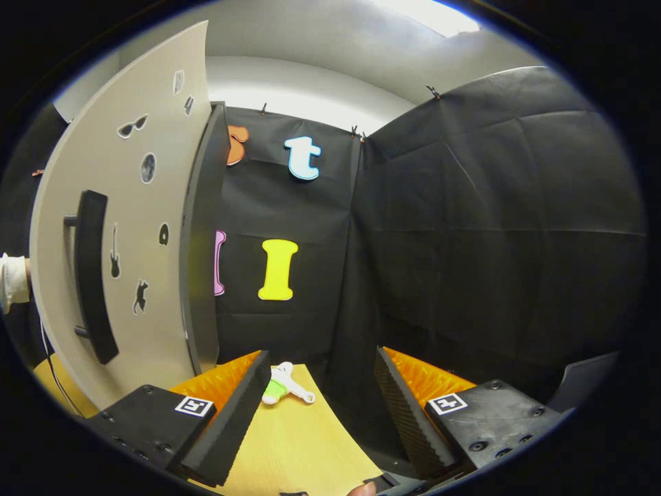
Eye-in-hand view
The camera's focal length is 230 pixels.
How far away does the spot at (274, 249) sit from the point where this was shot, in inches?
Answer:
37.5 in
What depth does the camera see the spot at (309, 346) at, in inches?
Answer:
41.5 in
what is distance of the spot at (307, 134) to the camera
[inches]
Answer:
40.5 in
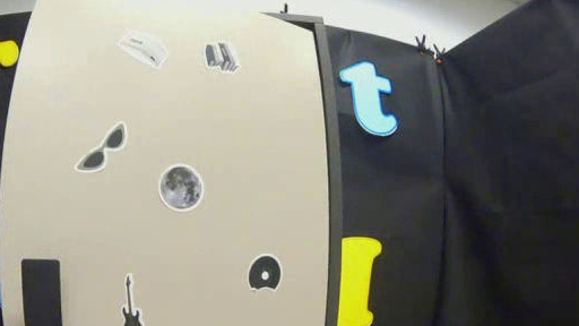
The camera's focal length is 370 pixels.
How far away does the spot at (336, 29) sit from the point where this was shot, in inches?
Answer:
45.9 in
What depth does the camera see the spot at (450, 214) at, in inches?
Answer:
44.9 in
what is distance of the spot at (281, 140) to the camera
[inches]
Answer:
16.2 in
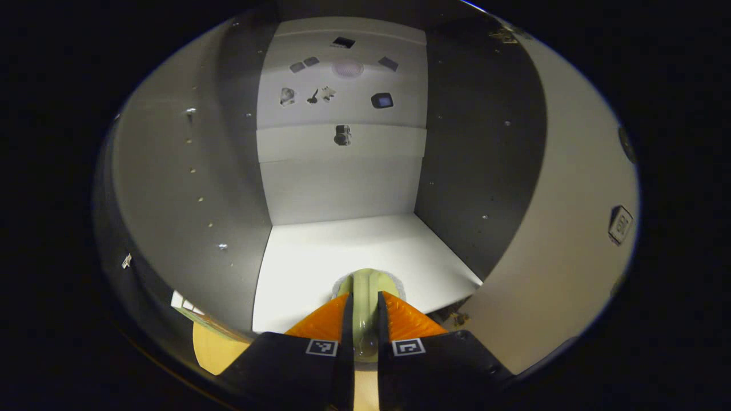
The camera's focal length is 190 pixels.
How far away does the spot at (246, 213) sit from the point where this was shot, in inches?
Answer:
9.8 in
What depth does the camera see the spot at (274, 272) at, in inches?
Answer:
10.2 in
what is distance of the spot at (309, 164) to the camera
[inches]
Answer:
13.8 in
